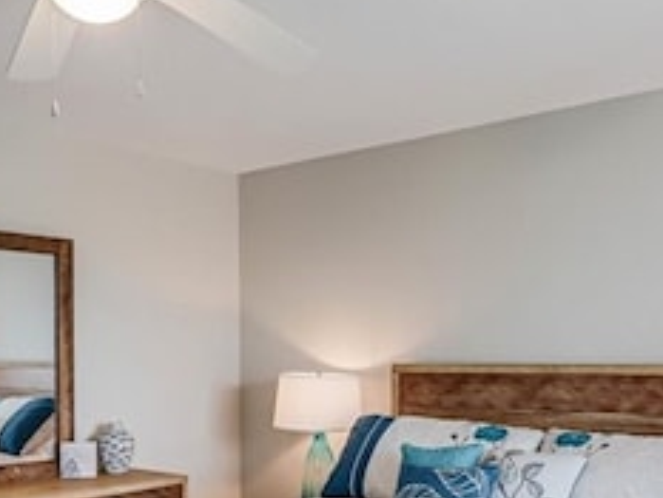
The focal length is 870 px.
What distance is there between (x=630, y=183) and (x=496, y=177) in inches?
23.3

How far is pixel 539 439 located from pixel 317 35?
5.28ft

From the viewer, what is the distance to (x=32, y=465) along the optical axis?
3.64 m

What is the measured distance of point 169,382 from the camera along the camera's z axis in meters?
4.33

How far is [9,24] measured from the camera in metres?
2.80

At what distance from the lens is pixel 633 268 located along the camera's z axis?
3.43 meters

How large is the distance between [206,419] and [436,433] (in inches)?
62.9

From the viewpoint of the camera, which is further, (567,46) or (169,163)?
(169,163)

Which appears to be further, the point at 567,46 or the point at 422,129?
the point at 422,129

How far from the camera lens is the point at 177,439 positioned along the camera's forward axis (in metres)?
4.34

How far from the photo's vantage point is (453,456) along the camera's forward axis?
2.98 metres

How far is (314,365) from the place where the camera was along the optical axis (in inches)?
174

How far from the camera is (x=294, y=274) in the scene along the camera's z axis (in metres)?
4.54

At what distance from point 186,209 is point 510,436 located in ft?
7.09

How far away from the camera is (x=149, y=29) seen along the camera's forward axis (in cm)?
287

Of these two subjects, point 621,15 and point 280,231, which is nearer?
point 621,15

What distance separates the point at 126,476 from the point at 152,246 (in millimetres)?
1181

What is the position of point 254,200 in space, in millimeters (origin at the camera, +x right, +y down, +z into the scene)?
(-416, -234, 4779)

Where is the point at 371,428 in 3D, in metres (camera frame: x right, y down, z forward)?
(0.17, 0.76, 3.58)

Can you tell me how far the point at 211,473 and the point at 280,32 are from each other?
2940 mm

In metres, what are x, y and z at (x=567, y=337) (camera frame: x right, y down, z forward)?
(0.96, 0.37, 3.56)
